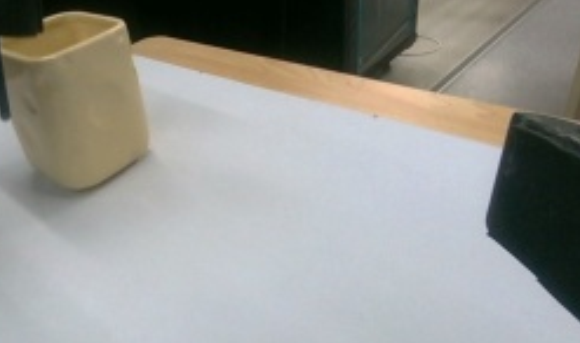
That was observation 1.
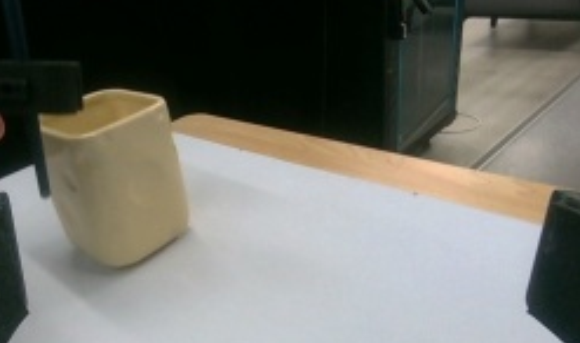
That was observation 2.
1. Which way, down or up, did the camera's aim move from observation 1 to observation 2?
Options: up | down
up
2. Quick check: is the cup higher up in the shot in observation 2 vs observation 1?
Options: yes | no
no
